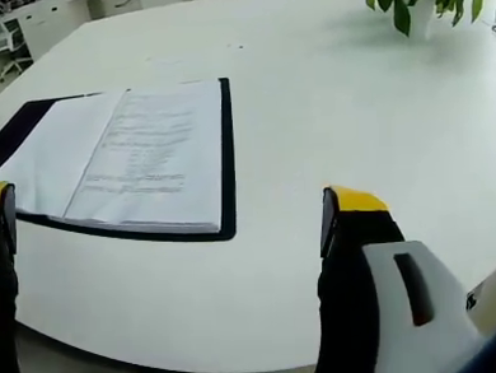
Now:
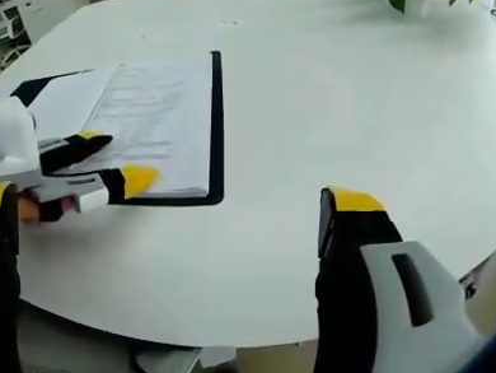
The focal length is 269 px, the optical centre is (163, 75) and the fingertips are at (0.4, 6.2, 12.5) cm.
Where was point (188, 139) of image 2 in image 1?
[199, 172]
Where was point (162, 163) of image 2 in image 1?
[172, 197]
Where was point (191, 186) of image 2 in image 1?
[203, 221]
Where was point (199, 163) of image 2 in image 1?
[210, 198]
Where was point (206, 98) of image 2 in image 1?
[216, 128]
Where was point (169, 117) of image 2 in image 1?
[180, 149]
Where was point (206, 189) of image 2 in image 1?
[218, 224]
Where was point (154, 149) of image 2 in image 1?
[165, 183]
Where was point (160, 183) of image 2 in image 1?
[171, 217]
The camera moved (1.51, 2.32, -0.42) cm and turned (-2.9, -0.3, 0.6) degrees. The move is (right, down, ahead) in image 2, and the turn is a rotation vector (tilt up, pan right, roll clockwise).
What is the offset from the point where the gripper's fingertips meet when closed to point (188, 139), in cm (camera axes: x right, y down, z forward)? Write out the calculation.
Match in image 1: (199, 172)
Lens distortion: too large to triangulate
Depth by eye ≈ 30.8 cm
Right of the camera ≈ 2.9 cm
Down from the camera ≈ 7.5 cm
Offset = (right, down, depth) - fingertips = (2.9, 7.5, 30.8) - (0.4, 6.2, 12.5) = (2.5, 1.3, 18.3) cm
If I closed now, would that point be between the fingertips? no
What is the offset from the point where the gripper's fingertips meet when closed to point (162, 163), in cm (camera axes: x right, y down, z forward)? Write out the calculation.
Match in image 1: (172, 197)
Lens distortion: too large to triangulate
Depth by eye ≈ 28.5 cm
Right of the camera ≈ -0.2 cm
Down from the camera ≈ 9.7 cm
Offset = (right, down, depth) - fingertips = (-0.2, 9.7, 28.5) - (0.4, 6.2, 12.5) = (-0.6, 3.5, 16.0) cm
If I closed now, would that point be between the fingertips? no
